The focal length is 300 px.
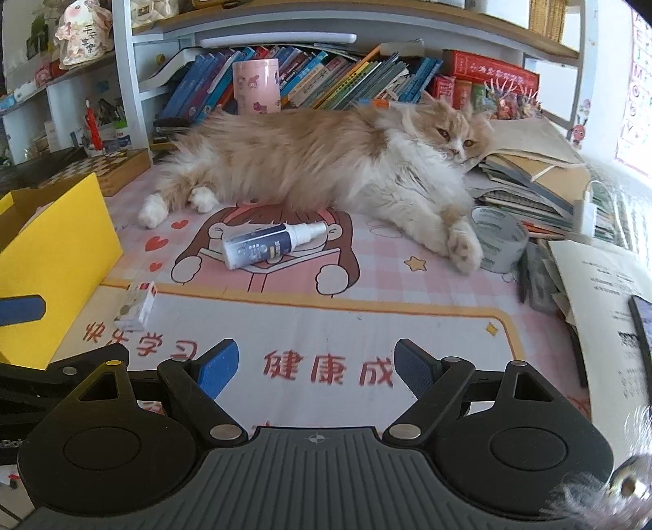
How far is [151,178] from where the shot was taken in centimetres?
52.0

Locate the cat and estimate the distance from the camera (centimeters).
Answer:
(326, 163), 36.8 centimeters

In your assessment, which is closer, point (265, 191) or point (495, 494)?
point (495, 494)

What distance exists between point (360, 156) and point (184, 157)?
0.834 feet

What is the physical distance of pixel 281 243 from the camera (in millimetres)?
310

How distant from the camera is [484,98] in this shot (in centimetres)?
44.0

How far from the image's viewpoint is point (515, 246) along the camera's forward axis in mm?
285

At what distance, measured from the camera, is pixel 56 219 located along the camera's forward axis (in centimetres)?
21.6

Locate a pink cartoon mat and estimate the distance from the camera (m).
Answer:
(367, 310), 0.271 m

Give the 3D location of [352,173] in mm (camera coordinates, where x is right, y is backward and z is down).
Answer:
(48, -366, -122)

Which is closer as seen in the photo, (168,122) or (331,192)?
(331,192)

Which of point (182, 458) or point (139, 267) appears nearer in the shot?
point (182, 458)

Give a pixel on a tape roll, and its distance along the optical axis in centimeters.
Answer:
[499,241], 28.5 centimeters

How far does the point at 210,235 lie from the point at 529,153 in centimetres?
45.7

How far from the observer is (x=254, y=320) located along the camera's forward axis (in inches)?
10.28

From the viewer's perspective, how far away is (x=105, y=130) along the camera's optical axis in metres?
0.674

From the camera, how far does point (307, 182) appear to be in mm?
377

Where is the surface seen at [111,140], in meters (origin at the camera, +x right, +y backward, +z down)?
(-0.555, -0.638, -0.354)

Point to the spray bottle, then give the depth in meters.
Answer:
(271, 245), 0.307 meters

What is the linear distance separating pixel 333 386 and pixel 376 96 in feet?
1.766

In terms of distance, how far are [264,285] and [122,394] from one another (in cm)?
23.5
